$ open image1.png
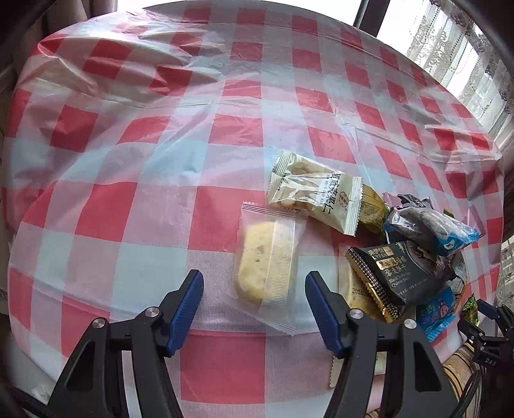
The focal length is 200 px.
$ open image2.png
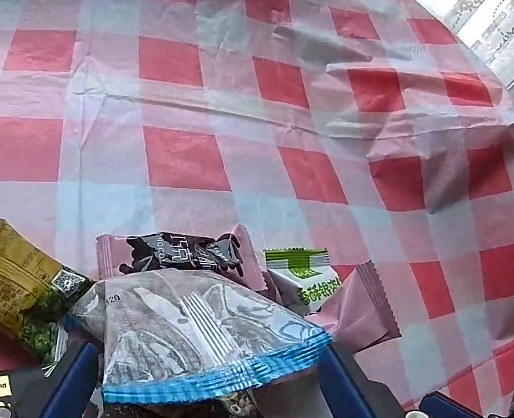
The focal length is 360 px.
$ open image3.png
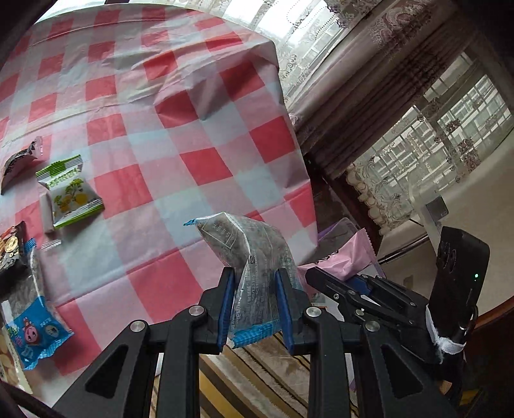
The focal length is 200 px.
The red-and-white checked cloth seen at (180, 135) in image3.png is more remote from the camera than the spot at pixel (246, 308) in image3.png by 14.5 centimeters.
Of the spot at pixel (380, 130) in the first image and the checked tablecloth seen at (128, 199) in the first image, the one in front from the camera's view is the checked tablecloth seen at (128, 199) in the first image.
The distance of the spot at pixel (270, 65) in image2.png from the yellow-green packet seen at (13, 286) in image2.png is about 30.6 centimeters.
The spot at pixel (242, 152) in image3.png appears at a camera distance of 27.3 centimeters.
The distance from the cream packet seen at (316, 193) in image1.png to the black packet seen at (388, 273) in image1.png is 8.1 centimeters.
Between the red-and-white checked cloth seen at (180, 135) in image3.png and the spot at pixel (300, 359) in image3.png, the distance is 30.4 centimeters.
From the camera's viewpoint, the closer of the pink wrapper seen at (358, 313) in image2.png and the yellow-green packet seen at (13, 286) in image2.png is the yellow-green packet.
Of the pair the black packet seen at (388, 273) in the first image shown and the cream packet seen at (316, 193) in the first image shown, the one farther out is the cream packet.
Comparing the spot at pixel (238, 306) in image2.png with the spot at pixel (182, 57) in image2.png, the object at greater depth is the spot at pixel (182, 57) in image2.png.
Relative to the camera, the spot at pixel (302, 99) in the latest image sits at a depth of 89.6 centimeters.
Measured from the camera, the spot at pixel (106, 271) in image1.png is 11.7 centimeters away.
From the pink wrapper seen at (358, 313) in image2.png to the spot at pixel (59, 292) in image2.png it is 13.3 centimeters.
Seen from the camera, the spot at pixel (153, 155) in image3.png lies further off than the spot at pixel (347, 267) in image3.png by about 3.9 centimeters.
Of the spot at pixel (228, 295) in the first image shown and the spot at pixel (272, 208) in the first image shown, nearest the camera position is the spot at pixel (228, 295) in the first image shown.
